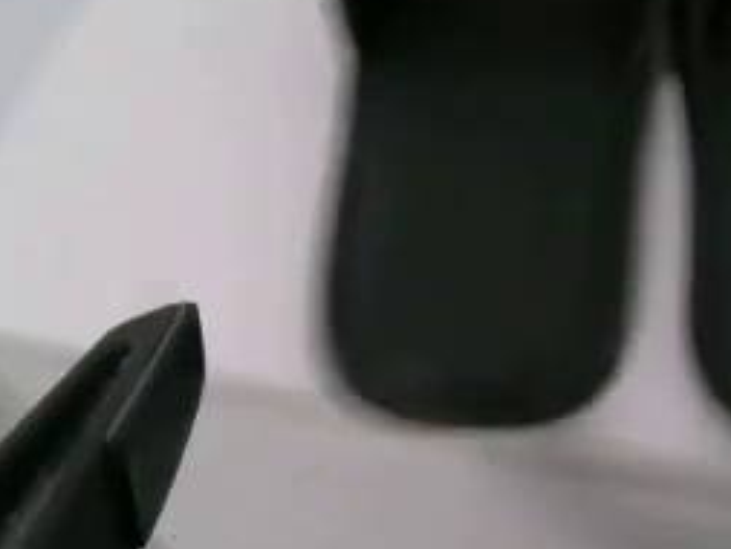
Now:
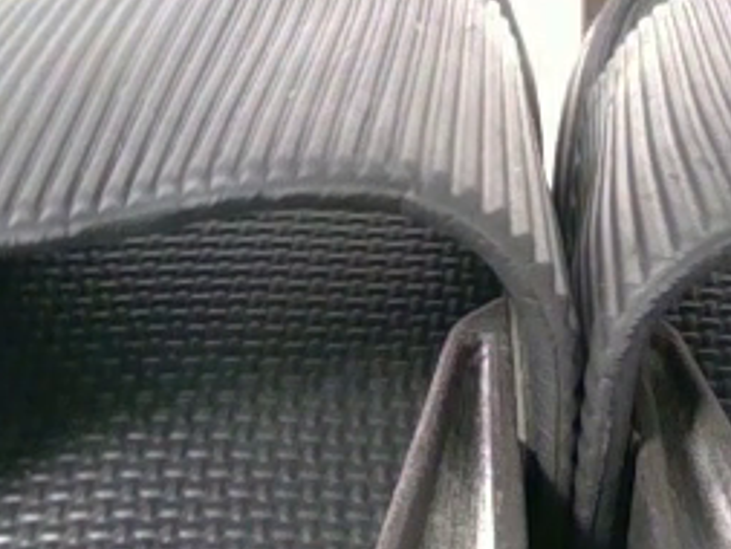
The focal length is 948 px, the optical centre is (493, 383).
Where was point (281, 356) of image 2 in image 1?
out of view
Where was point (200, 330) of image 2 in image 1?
out of view
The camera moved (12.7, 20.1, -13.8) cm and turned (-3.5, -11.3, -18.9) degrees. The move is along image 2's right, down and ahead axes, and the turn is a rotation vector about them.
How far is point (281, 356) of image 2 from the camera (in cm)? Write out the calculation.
Same point in image 1: out of view, so can't triangulate
Depth: about 16.5 cm
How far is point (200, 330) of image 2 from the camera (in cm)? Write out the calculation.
Same point in image 1: out of view, so can't triangulate
Depth: about 16.7 cm
